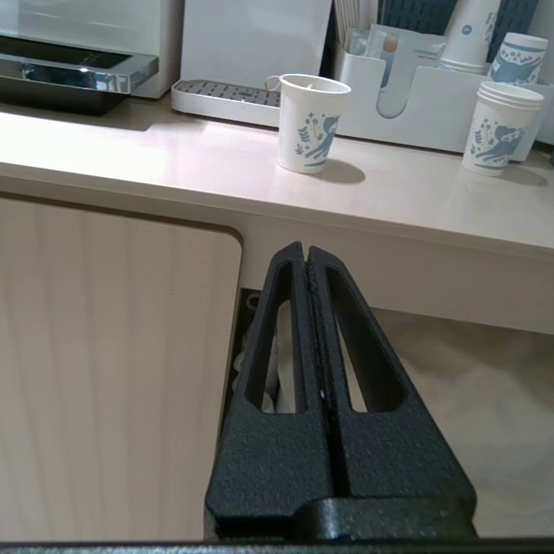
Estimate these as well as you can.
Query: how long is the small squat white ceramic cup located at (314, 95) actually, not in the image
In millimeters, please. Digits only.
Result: 103
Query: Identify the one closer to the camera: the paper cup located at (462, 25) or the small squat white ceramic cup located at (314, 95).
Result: small squat white ceramic cup
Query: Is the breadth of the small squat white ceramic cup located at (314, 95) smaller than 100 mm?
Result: Yes.
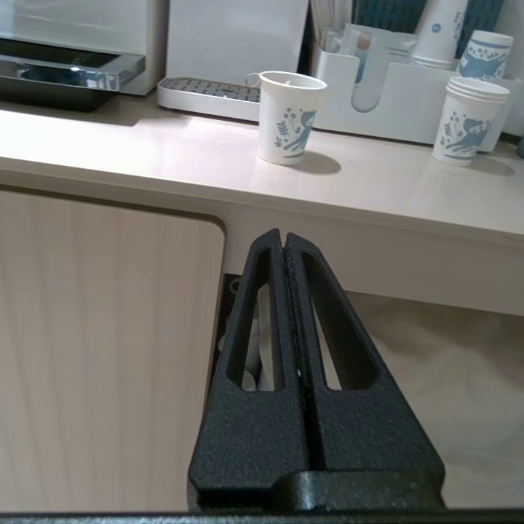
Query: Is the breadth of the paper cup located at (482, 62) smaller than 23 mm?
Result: No.
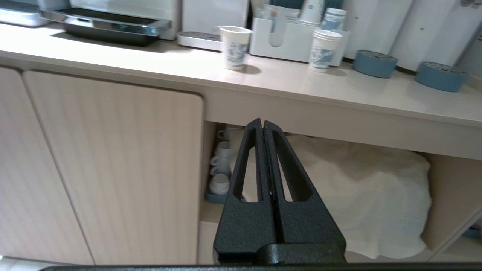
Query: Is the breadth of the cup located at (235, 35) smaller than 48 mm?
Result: No.
